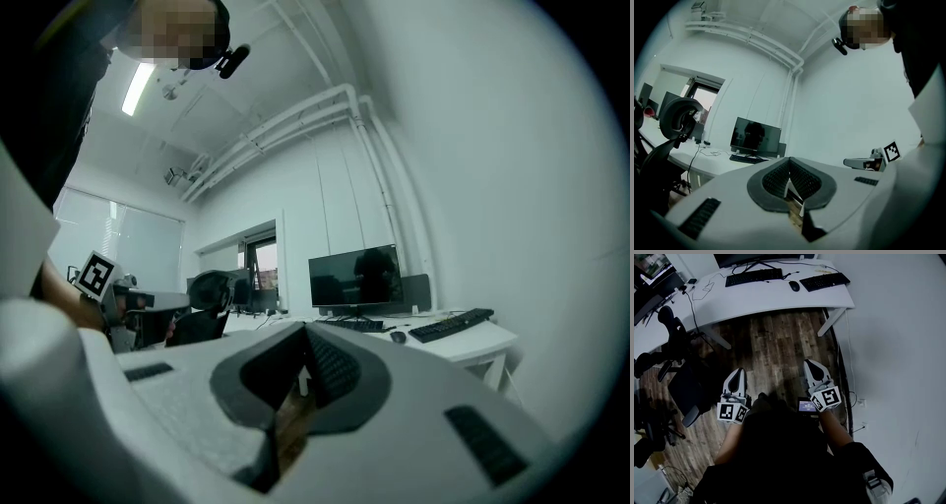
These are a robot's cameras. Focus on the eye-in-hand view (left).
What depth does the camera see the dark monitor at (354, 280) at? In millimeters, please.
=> 941 mm.
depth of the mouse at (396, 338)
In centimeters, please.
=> 50.4 cm.
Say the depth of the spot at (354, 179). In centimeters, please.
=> 128.5 cm.
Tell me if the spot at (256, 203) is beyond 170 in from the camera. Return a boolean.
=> False
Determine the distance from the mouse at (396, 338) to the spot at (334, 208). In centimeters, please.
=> 113.1 cm.
